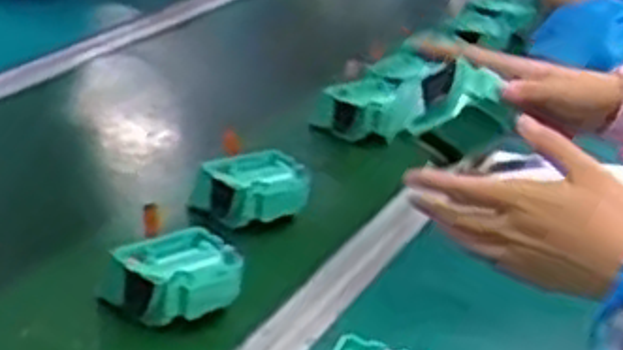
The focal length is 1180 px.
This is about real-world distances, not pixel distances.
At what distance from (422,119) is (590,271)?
0.661ft

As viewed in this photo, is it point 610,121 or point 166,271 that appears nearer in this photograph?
point 166,271

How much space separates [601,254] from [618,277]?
0.092ft

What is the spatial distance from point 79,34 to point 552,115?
0.89m

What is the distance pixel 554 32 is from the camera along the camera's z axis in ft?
4.39

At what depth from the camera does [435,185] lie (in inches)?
29.64

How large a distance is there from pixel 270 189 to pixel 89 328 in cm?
19.6

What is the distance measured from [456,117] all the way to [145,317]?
26.9 cm

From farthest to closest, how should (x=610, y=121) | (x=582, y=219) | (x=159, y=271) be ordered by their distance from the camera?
1. (x=610, y=121)
2. (x=159, y=271)
3. (x=582, y=219)

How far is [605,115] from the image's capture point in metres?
0.90

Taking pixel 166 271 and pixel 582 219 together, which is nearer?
pixel 582 219

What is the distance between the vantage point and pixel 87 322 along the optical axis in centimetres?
79.6

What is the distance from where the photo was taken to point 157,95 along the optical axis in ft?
4.79

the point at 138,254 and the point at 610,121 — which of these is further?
the point at 610,121

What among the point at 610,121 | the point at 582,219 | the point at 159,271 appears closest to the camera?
the point at 582,219

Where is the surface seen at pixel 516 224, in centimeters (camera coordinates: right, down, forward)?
(12.3, 3.0, 71.9)

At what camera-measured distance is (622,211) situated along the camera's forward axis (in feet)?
2.31

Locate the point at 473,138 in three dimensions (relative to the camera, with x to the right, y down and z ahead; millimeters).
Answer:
(120, -27, 887)

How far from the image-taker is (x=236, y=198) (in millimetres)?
904

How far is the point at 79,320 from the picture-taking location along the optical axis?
2.583ft

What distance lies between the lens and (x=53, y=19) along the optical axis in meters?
1.60

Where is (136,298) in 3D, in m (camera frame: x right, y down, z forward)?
(-0.113, 0.080, 0.758)

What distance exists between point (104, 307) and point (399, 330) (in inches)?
7.86
